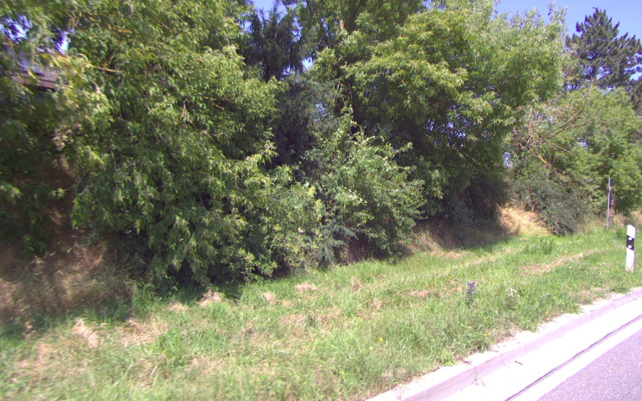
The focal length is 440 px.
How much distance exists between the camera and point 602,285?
7329 mm

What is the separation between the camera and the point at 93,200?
5.85 m

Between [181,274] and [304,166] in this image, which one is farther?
[304,166]

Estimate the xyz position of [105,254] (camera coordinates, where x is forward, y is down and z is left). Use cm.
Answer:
(686, 81, 336)

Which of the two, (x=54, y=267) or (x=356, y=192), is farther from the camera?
(x=356, y=192)

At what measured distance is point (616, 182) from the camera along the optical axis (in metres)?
22.1

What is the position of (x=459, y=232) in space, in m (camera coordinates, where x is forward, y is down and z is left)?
(13.68, 0.95, -4.30)

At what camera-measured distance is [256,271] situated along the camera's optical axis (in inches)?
310

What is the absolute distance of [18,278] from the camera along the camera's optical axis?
609 centimetres

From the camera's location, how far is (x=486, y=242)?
14.6 m

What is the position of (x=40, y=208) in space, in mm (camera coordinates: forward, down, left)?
(7593, 127, 4855)

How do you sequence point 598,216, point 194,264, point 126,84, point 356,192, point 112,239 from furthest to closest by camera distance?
point 598,216
point 356,192
point 112,239
point 194,264
point 126,84

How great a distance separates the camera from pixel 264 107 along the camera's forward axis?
7.24 meters

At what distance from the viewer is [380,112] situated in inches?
478

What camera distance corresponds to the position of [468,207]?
13822 millimetres

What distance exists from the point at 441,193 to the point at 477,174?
164 inches

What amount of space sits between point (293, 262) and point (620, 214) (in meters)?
21.9

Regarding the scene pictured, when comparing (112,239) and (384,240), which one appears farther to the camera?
(384,240)

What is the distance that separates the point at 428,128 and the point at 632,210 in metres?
16.1

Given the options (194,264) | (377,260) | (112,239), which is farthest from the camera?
(377,260)

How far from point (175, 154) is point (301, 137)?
425cm

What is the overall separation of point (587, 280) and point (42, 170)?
9.73 m

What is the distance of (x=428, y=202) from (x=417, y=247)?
1.68m
